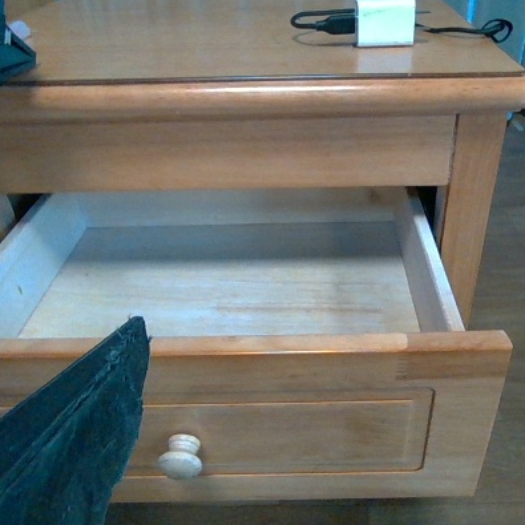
Measured sideways from the fingers, the position of the drawer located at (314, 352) is 0.008 meters left.
The end effector reaches the round knob with its fingertips after moving 0.082 meters left, 0.197 meters down and 0.107 meters forward.
The along-axis distance from the fingertips to the drawer works out to 0.126 meters.
